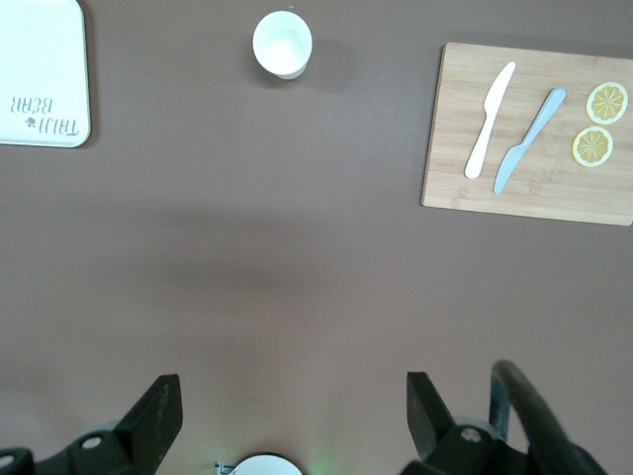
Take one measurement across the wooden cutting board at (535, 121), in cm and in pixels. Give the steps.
Actual size ≈ 24.0 cm
Opposite edges: (526, 216), (542, 51)
Size in pixels = √((542 − 526)² + (216 − 51)²) = 166 px
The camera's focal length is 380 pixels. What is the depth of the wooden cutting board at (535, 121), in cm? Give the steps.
Depth = focal length × actual size / size in pixels = 380 × 24.0 / 166 = 54.9 cm
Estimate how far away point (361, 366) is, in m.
0.66
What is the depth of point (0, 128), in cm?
59.1
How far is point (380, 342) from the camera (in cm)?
65.2
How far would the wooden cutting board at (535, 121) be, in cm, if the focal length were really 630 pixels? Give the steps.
Depth = focal length × actual size / size in pixels = 630 × 24.0 / 166 = 91.1 cm
